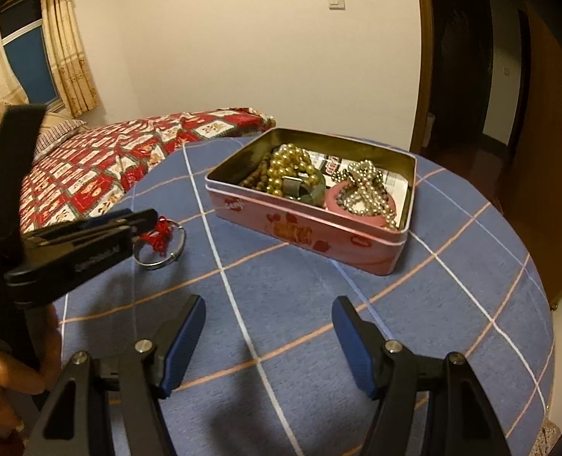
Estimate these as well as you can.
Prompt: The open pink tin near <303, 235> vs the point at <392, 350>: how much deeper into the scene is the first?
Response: ~13.0 centimeters

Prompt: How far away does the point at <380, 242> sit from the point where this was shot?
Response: ~16.0 centimeters

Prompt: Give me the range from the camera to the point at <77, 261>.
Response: ~8.2 centimeters

